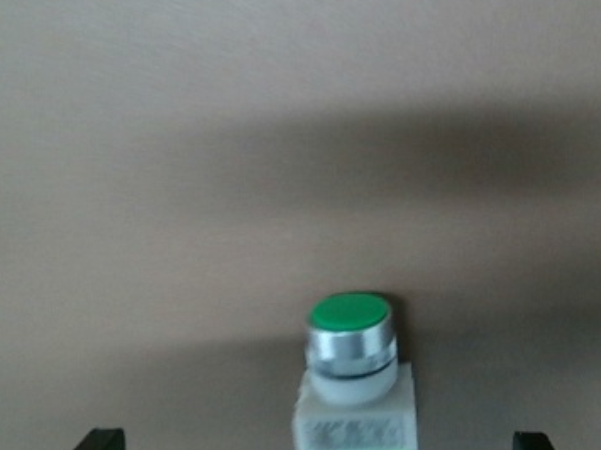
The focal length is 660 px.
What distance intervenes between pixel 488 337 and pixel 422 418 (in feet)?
0.127

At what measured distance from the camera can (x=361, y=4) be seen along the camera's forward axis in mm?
190

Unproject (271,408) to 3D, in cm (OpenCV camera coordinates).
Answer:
(-1.0, 6.5, 23.6)

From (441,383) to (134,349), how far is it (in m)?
0.106

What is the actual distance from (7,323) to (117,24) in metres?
0.110

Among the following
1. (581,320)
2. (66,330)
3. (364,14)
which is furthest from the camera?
(66,330)

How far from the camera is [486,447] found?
0.232m

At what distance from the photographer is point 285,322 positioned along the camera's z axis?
0.225 metres

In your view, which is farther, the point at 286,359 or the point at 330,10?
the point at 286,359

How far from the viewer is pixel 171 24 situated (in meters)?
0.198

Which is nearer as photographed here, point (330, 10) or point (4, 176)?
point (330, 10)

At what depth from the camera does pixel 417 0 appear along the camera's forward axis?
0.188m

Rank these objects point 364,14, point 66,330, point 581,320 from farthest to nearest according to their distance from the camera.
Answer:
point 66,330 > point 581,320 > point 364,14

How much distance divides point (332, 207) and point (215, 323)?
58 millimetres

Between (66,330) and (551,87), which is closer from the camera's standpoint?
(551,87)

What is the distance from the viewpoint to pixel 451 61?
0.192 m

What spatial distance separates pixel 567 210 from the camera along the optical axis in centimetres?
20.2

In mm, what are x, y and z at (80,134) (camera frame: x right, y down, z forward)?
(-69, -29, 211)

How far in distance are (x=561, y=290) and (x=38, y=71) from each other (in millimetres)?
180

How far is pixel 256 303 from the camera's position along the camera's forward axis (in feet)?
0.734

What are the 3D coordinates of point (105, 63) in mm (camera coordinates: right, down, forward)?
(-59, -49, 204)

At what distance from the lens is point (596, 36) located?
0.185m
